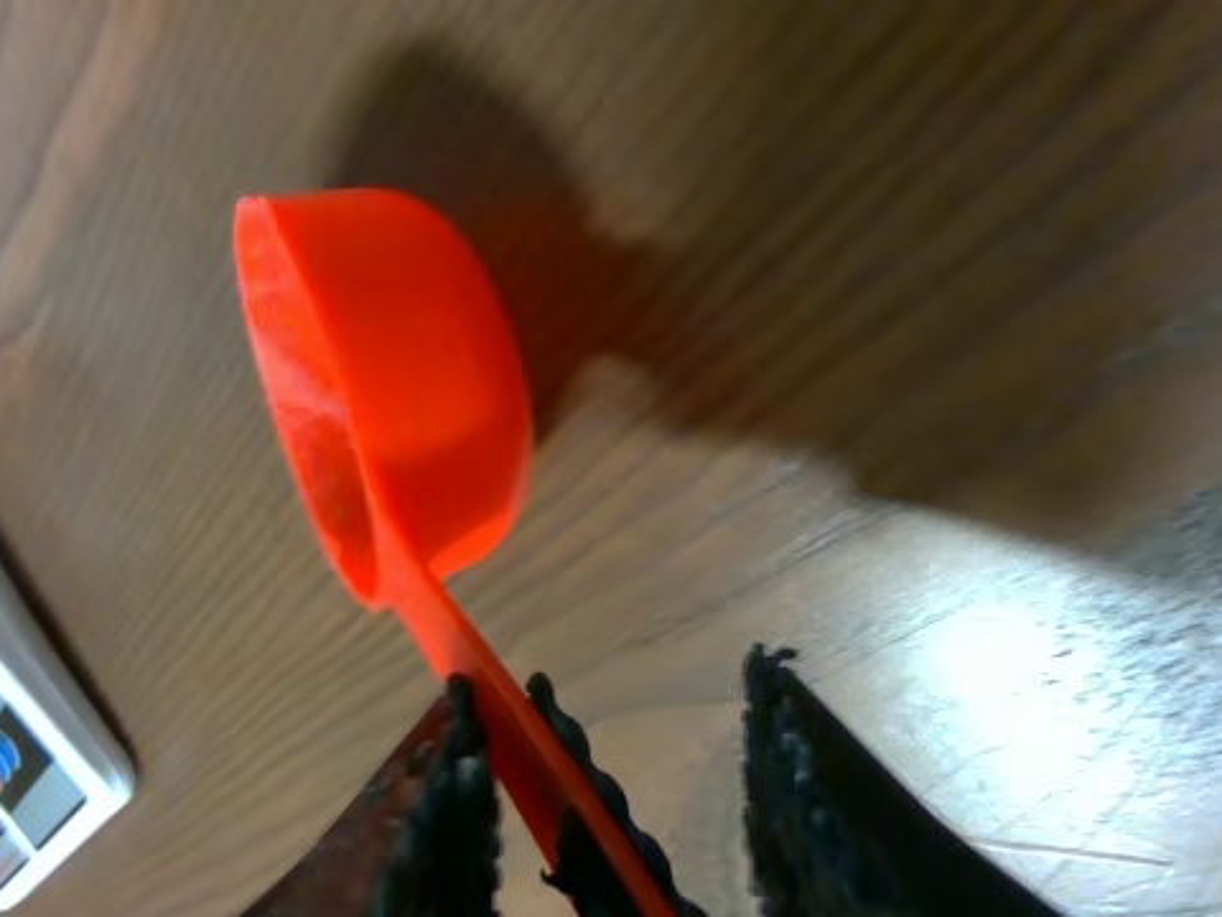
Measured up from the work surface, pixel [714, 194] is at 0 inches.
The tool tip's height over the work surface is 2 inches.
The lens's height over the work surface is 5 inches.
